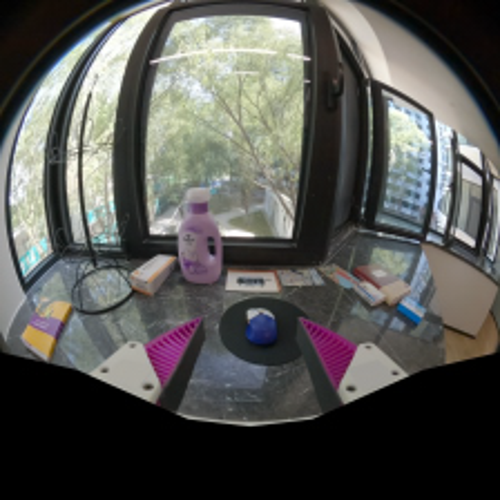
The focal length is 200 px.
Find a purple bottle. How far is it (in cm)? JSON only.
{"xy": [197, 262], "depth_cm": 53.2}
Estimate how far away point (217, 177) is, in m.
0.608
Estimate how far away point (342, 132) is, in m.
0.488
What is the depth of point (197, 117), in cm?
50.5
